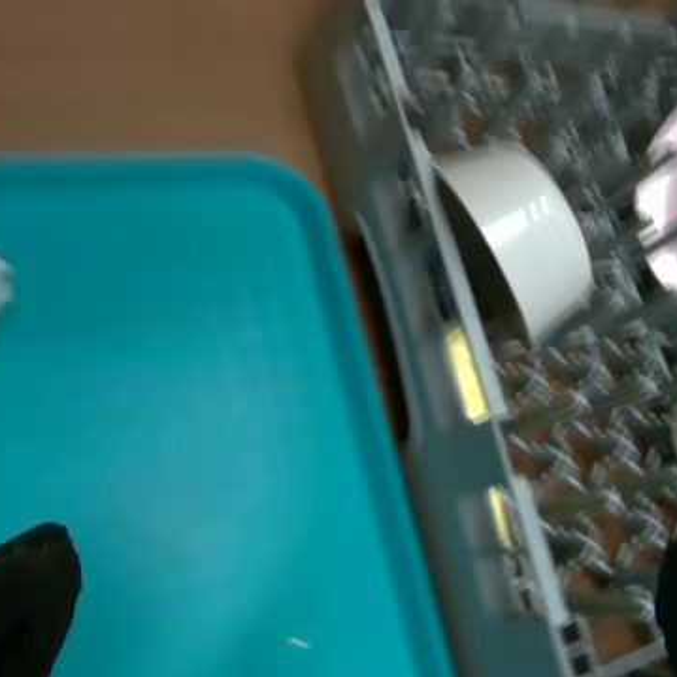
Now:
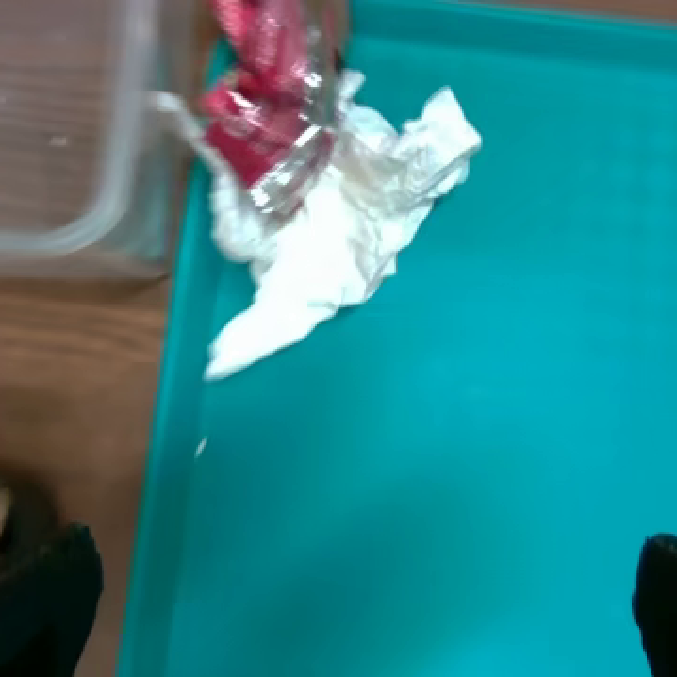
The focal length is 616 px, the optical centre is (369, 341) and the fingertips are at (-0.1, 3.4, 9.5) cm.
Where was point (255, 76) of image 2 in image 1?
out of view
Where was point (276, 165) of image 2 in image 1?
out of view
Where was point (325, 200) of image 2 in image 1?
out of view
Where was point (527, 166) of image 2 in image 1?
[64, 278]
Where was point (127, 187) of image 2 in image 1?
out of view
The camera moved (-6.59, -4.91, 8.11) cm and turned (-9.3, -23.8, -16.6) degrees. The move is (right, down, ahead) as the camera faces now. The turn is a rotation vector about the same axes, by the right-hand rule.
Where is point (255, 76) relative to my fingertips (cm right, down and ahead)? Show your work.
In image 1: out of view, so can't triangulate
Depth ≈ 23.0 cm
Right of the camera = (x − centre x) × depth / focal length = (255 − 369) × 23.0 / 616 = -4.3 cm
Down from the camera = (y − centre y) × depth / focal length = (76 − 341) × 23.0 / 616 = -9.9 cm
From the fingertips = (right, down, depth) − fingertips = (-4.3, -9.9, 23.0) − (-0.1, 3.4, 9.5) = (-4.2, -13.3, 13.5) cm
If I closed now, would that point be between the fingertips? no
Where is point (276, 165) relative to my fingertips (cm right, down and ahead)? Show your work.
In image 1: out of view, so can't triangulate
Depth ≈ 22.6 cm
Right of the camera = (x − centre x) × depth / focal length = (276 − 369) × 22.6 / 616 = -3.4 cm
Down from the camera = (y − centre y) × depth / focal length = (165 − 341) × 22.6 / 616 = -6.5 cm
From the fingertips = (right, down, depth) − fingertips = (-3.4, -6.5, 22.6) − (-0.1, 3.4, 9.5) = (-3.3, -9.9, 13.1) cm
If I closed now, would that point be between the fingertips? no
